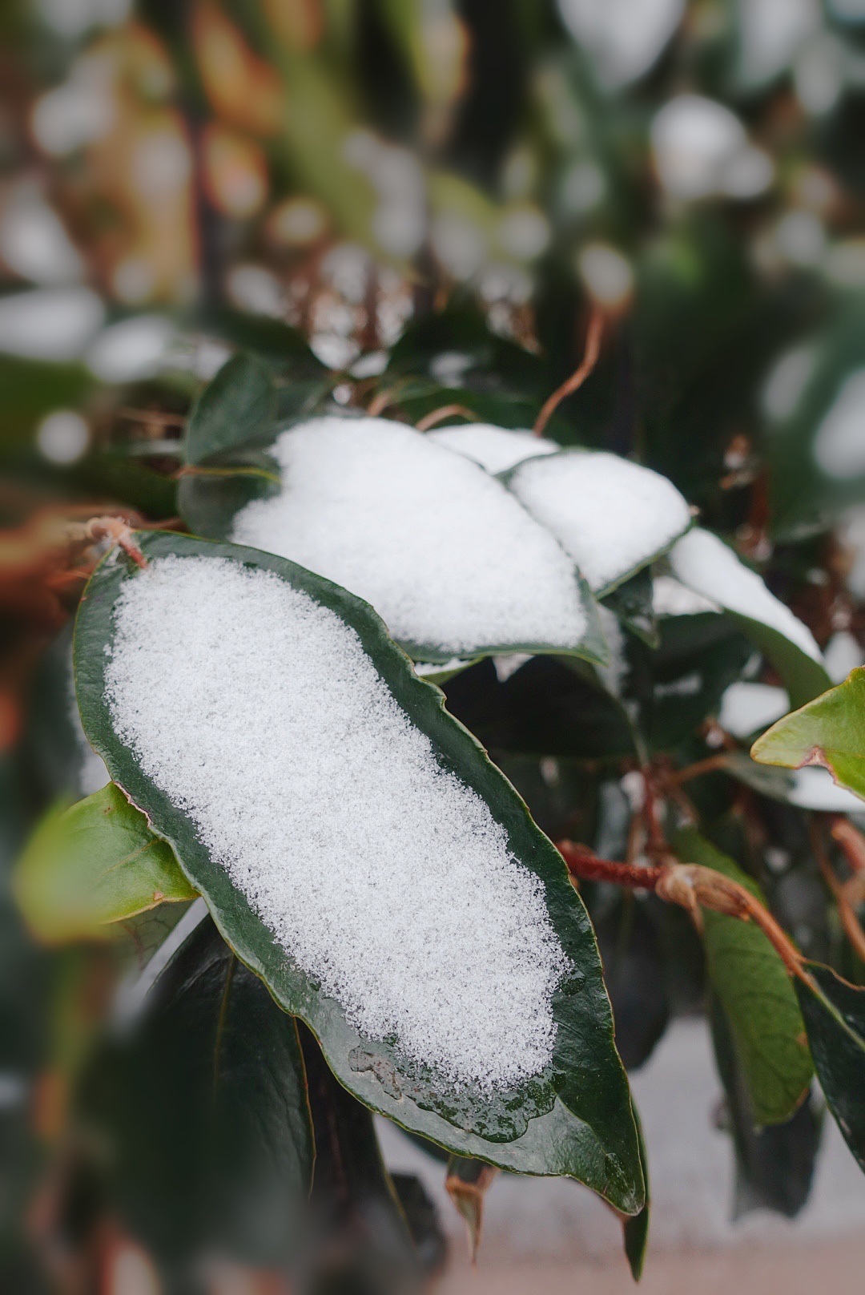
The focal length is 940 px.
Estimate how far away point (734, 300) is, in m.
0.279
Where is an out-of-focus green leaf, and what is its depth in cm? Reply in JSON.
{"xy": [206, 1118], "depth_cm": 14.1}
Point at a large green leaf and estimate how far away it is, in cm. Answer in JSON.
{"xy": [376, 1072], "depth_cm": 10.3}
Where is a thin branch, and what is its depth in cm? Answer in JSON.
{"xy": [575, 376], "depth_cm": 20.4}
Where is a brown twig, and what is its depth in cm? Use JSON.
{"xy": [686, 893], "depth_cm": 13.0}
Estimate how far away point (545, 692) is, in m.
0.185
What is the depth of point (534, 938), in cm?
11.1
